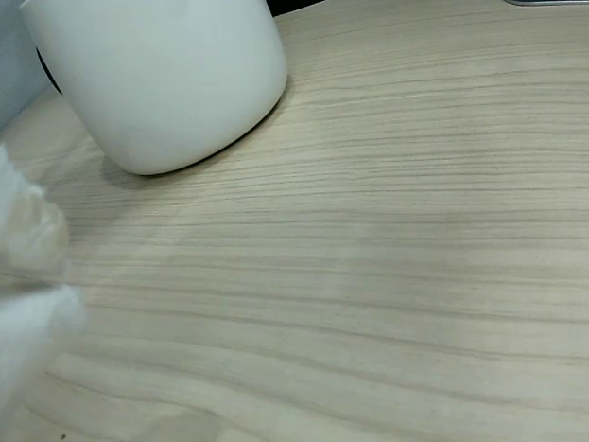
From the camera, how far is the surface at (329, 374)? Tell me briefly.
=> Somewhere near 101 millimetres.
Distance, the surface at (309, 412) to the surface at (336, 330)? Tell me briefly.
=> Close to 19 millimetres.
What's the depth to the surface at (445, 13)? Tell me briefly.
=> Around 213 millimetres.
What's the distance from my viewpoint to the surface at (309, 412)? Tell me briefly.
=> Somewhere near 97 millimetres.
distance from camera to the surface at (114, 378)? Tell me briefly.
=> Looks like 125 millimetres.
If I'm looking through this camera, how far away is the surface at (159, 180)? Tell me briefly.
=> The camera is 198 millimetres from the surface at (159, 180).
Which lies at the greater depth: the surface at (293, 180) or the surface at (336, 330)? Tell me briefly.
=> The surface at (293, 180) is further.
